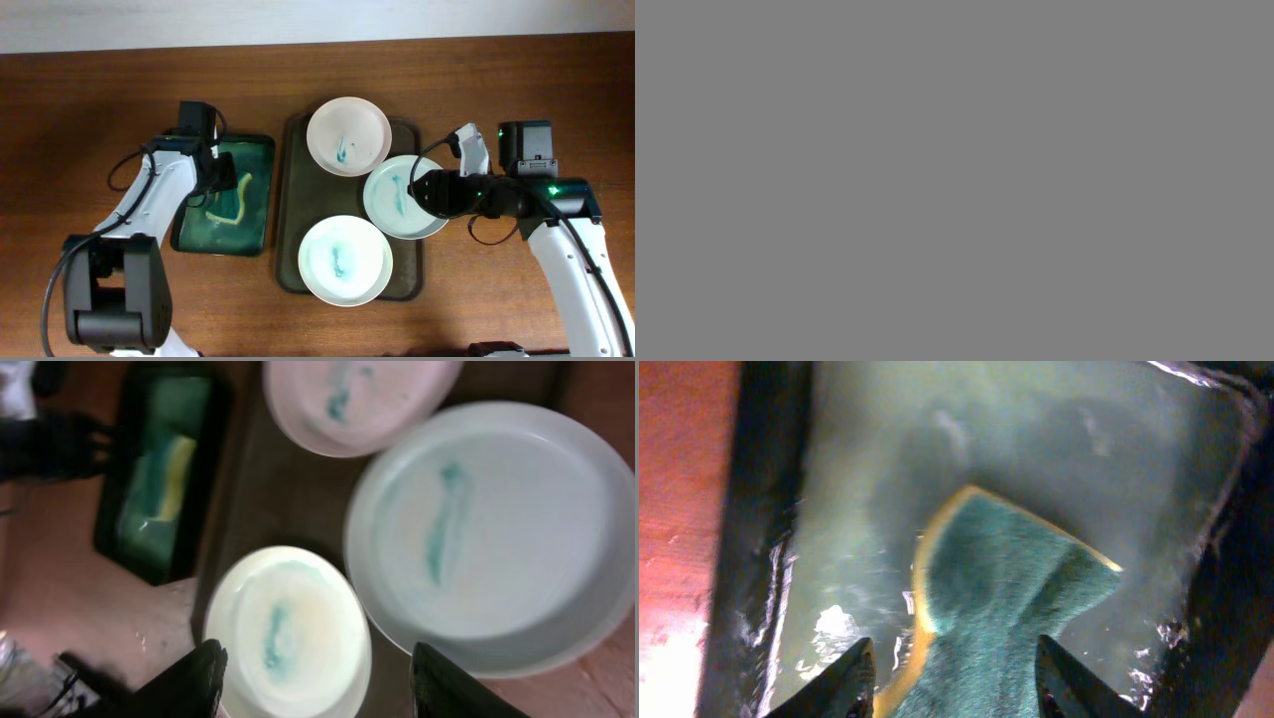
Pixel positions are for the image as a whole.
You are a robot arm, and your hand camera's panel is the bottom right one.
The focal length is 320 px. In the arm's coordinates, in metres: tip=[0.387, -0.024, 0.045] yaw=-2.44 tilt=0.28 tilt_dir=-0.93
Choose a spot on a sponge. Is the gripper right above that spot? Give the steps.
Sponge: at (1006, 599)
Spot straight below the gripper: (953, 599)
Gap right in the picture: about 0.023 m
Gap up in the picture: about 0.000 m
Picture right, in the arm's axes = (cos(yaw), sin(yaw)) = (cos(-2.44), sin(-2.44)) = (-0.764, -0.645)
Picture up, in the arm's axes = (-sin(yaw), cos(yaw)) = (0.645, -0.764)
Move = gap right * picture right + gap up * picture up = 0.023 * (-0.764, -0.645) + 0.000 * (0.645, -0.764) = (-0.018, -0.015) m
Goal = tip + move = (0.387, -0.024) + (-0.018, -0.015) = (0.369, -0.039) m
Length of the move = sqrt((-0.018)^2 + (-0.015)^2) = 0.023 m
Lined up (within 0.02 m)? 0.023 >= 0.02, so no
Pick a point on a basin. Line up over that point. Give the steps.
Basin: at (1036, 441)
Spot straight below the gripper: (953, 599)
Gap right in the picture: about 0.035 m
Gap up in the picture: about 0.067 m
Picture right, in the arm's axes = (cos(yaw), sin(yaw)) = (cos(-2.44), sin(-2.44)) = (-0.764, -0.645)
Picture up, in the arm's axes = (-sin(yaw), cos(yaw)) = (0.645, -0.764)
Move = gap right * picture right + gap up * picture up = 0.035 * (-0.764, -0.645) + 0.067 * (0.645, -0.764) = (0.016, -0.074) m
Goal = tip + move = (0.387, -0.024) + (0.016, -0.074) = (0.403, -0.098) m
Length of the move = sqrt(0.016^2 + (-0.074)^2) = 0.076 m
Already lined up (within 0.02 m)? 0.076 >= 0.02, so no
